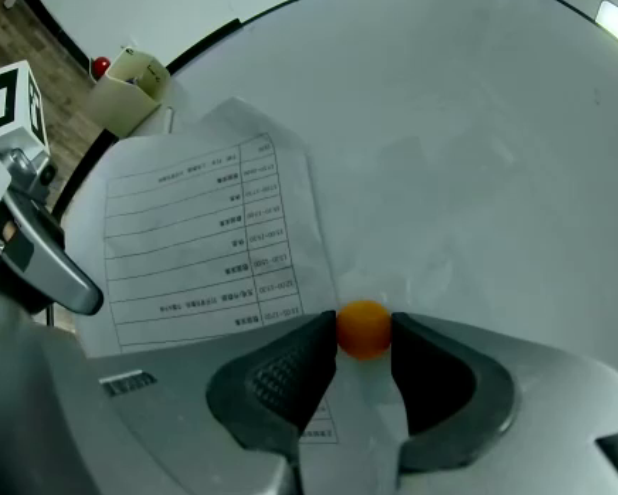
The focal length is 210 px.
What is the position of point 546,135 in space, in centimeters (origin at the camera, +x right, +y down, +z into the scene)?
(17.6, -7.8, 8.3)

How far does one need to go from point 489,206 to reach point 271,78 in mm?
249

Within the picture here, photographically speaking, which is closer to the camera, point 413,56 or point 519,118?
point 519,118

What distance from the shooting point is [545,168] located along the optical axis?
8.4 cm

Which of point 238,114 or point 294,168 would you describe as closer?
point 294,168

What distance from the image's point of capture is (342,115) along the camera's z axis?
0.151 meters

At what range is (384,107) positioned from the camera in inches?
5.44

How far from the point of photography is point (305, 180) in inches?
5.87

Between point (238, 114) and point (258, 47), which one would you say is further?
point (258, 47)

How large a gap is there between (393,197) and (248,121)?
0.161 metres

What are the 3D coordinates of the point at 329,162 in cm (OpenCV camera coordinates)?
(1.3, -6.1, 14.5)

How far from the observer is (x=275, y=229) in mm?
148

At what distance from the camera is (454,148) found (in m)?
0.112

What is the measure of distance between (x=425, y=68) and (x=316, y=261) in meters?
0.194

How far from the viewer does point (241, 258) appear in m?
0.150

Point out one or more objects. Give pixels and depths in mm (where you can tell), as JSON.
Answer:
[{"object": "paper", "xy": [204, 231], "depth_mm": 166}, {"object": "magnet", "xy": [362, 328]}]

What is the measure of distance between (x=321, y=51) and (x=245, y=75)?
100 millimetres

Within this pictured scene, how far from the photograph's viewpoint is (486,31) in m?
0.110
